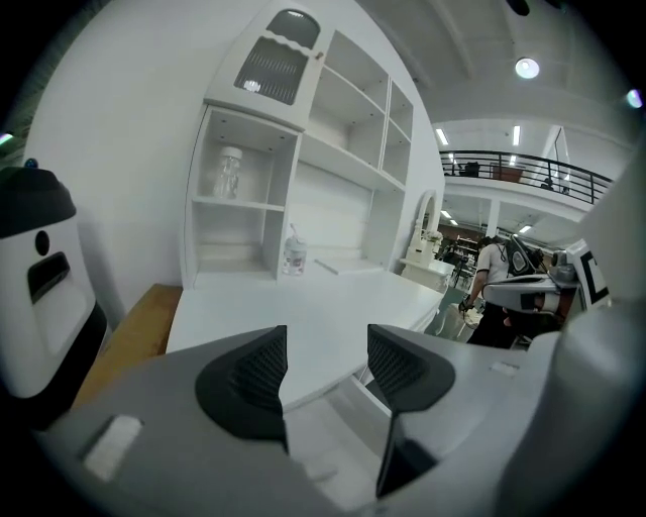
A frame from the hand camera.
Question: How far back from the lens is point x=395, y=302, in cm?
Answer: Estimated at 50.2 centimeters.

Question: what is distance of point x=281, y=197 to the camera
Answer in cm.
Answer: Roughly 46.0 centimeters from the viewpoint.

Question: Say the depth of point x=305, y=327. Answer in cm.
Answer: Its depth is about 31.2 centimeters.

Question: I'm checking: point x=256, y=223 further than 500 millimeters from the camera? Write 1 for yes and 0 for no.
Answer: 1

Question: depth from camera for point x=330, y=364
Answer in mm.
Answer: 230 millimeters or so.

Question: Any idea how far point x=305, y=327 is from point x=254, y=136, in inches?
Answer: My estimate is 22.6 inches.

